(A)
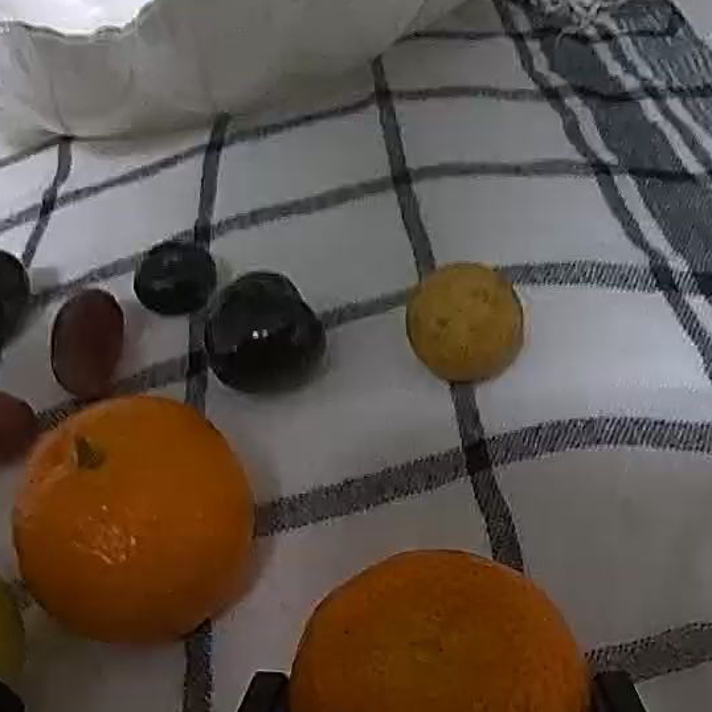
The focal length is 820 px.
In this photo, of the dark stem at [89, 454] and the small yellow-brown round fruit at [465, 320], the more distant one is the small yellow-brown round fruit.
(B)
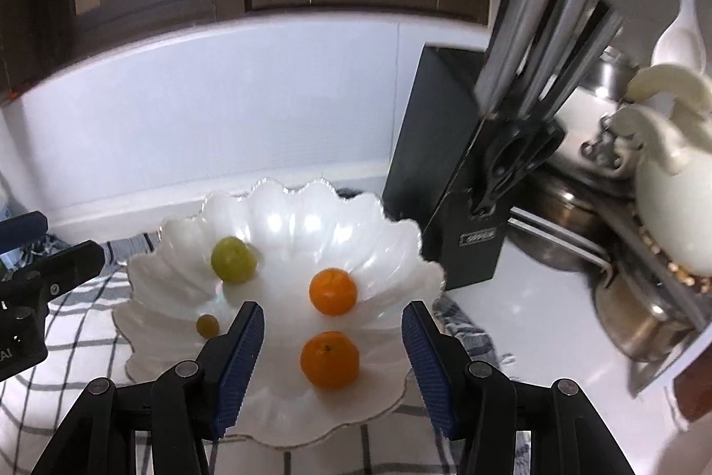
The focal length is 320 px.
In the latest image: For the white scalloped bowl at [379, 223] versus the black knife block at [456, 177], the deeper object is the white scalloped bowl.
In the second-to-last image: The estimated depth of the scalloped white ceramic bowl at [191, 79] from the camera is 221 millimetres.
